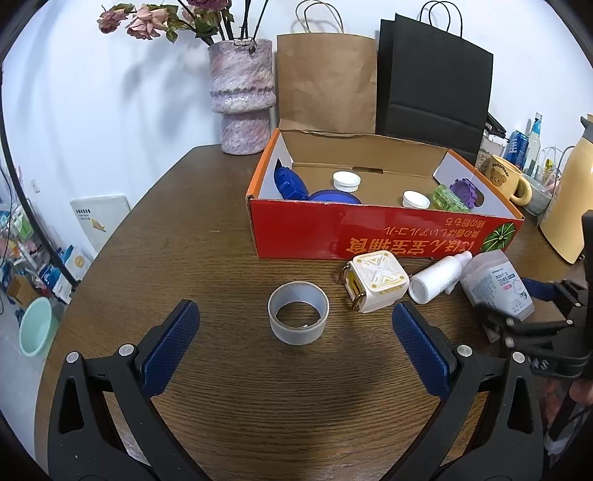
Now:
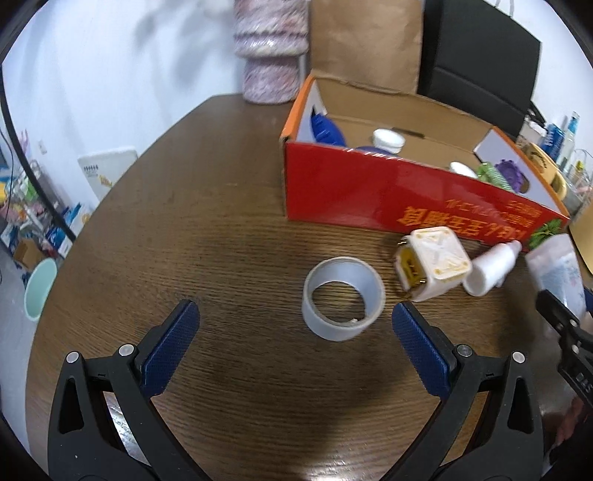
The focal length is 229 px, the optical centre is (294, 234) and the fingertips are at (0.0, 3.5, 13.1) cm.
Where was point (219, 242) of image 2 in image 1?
[206, 277]
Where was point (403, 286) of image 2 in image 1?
[352, 302]
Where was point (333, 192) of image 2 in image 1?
[290, 234]
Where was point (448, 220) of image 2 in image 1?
[390, 244]
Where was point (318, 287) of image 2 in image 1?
[282, 306]
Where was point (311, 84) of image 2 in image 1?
[276, 138]
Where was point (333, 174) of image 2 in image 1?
[287, 221]
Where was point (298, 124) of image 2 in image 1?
[260, 182]
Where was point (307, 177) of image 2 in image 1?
[268, 224]
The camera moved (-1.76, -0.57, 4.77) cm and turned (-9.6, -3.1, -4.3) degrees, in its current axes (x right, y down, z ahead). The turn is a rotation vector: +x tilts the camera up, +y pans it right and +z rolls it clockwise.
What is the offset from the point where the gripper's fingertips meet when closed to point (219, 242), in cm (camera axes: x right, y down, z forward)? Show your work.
Same point in image 1: (206, 277)
Lens distortion: too large to triangulate
Depth: about 16.4 cm
Right of the camera: about -5.6 cm
Down from the camera: about 0.5 cm
From the fingertips = (right, down, depth) - fingertips = (-5.6, 0.5, 16.4) - (0.0, 3.5, 13.1) = (-5.6, -3.0, 3.3) cm
Would the fingertips close on that exact spot? no
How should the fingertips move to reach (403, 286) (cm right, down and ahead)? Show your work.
Same point in image 1: (352, 302)
Lens distortion: too large to triangulate
Depth: about 14.0 cm
Right of the camera: about 7.3 cm
Down from the camera: about 3.5 cm
From the fingertips = (right, down, depth) - fingertips = (7.3, 3.5, 14.0) - (0.0, 3.5, 13.1) = (7.3, 0.0, 0.9) cm
Would the fingertips close on that exact spot? no
